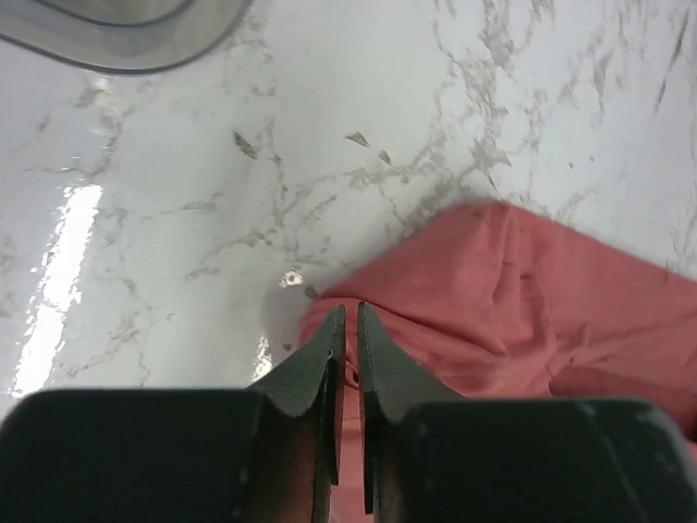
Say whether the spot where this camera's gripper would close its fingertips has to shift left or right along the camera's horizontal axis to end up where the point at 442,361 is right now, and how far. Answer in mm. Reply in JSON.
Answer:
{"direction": "right", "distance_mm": 53}

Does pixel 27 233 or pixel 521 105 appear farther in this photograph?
pixel 521 105

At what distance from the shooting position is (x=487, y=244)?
0.832 feet

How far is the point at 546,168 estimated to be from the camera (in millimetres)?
305

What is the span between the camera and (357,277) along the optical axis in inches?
9.69

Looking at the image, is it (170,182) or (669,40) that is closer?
(170,182)

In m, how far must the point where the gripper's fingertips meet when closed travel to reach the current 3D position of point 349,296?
0.090

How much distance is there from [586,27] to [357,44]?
183mm

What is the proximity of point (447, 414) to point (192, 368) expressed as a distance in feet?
0.697

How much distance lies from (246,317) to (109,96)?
0.409 ft

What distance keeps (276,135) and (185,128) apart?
4.5 centimetres

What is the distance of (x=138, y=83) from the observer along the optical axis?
0.196 m

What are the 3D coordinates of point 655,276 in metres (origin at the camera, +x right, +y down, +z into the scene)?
(0.257, 0.011, 0.360)

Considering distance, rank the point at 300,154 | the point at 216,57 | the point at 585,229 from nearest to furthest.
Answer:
the point at 216,57 → the point at 300,154 → the point at 585,229

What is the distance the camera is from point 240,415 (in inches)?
1.57

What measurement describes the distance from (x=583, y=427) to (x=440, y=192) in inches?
9.80

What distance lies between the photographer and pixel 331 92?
233mm

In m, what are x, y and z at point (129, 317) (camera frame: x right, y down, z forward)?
(-0.111, 0.027, 0.209)

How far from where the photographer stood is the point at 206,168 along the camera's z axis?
213 mm

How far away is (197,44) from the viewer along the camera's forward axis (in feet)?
0.665

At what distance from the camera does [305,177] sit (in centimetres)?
23.4

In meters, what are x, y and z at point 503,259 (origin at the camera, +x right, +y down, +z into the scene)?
(0.094, -0.002, 0.268)

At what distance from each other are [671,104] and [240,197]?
36.2 centimetres

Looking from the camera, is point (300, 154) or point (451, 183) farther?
point (451, 183)

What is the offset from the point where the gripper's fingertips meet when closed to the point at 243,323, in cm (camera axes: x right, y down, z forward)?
(-5.9, 1.4, 8.3)

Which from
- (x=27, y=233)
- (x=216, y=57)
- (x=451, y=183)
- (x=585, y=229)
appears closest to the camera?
(x=27, y=233)

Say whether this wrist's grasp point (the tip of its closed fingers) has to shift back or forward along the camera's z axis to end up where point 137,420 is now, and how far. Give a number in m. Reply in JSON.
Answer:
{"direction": "back", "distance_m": 0.117}
